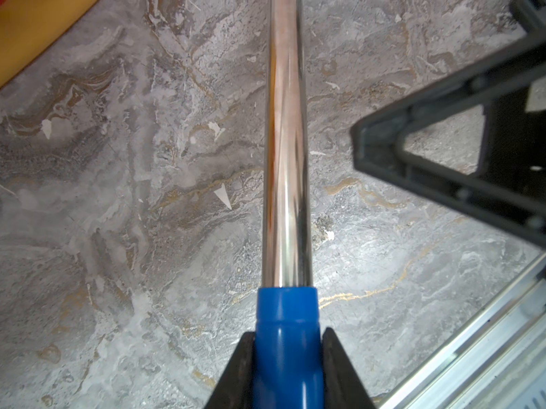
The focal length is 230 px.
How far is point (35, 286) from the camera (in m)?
0.167
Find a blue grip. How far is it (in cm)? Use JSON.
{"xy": [287, 381], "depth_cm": 6.7}
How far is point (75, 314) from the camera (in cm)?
17.1
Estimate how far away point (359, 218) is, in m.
0.198
